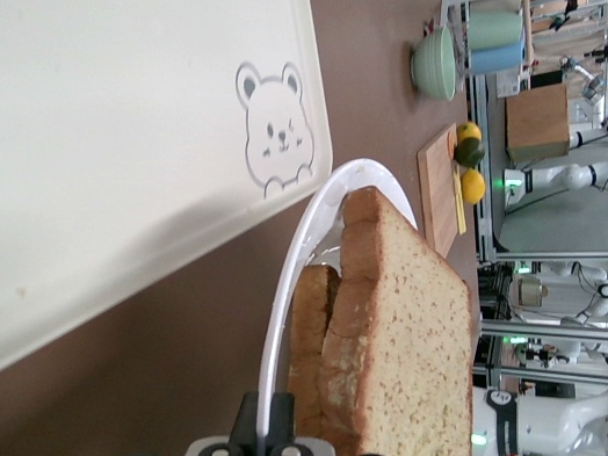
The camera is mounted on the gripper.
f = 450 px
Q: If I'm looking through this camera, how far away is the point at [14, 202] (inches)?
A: around 7.3 inches
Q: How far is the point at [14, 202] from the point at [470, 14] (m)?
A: around 1.060 meters
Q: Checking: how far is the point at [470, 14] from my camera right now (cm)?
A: around 100.8 centimeters
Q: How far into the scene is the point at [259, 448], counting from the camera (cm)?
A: around 12.7 centimeters
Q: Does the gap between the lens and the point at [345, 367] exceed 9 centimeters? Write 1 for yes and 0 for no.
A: 1
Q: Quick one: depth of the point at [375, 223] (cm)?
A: around 19.2 centimeters
